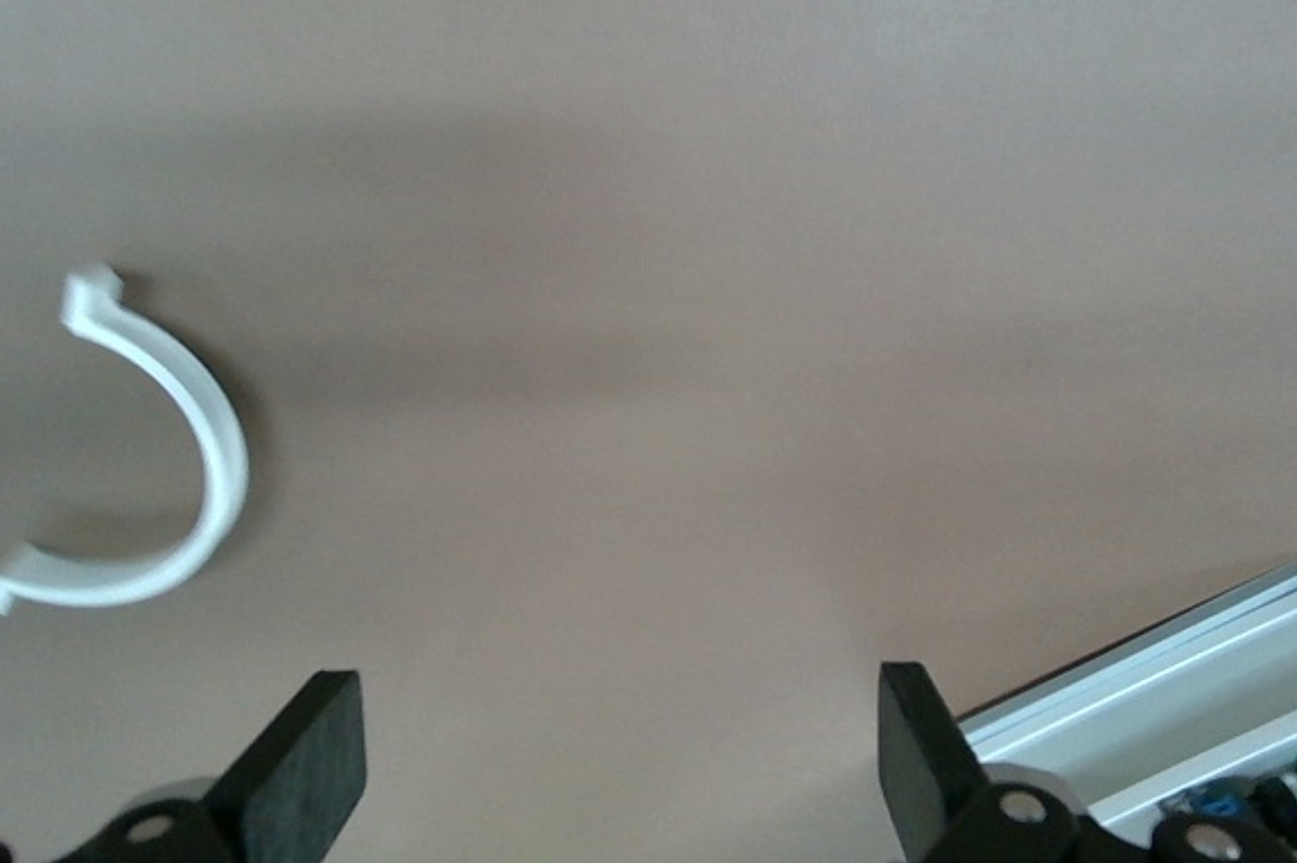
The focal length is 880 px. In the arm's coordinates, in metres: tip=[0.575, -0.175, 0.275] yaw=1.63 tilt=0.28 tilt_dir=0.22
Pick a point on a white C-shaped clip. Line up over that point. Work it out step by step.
White C-shaped clip: pixel (224, 461)
Where the gripper would land: (631, 279)
Offset right in the picture ≈ -0.203 m
Offset up in the picture ≈ -0.081 m
Picture right, in the arm's axes = (cos(yaw), sin(yaw)) = (cos(1.63), sin(1.63)) = (-0.059, 0.998)
Picture up, in the arm's axes = (-sin(yaw), cos(yaw)) = (-0.998, -0.059)
Move = offset right × picture right + offset up × picture up = -0.203 × (-0.059, 0.998) + (-0.081) × (-0.998, -0.059) = (0.093, -0.198) m
Target = tip + move = (0.575, -0.175) + (0.093, -0.198) = (0.668, -0.373) m
Distance to move = √(0.093² + (-0.198)²) = 0.219 m
Lined up already (within 0.02 m)? 0.219 ≥ 0.02, so no
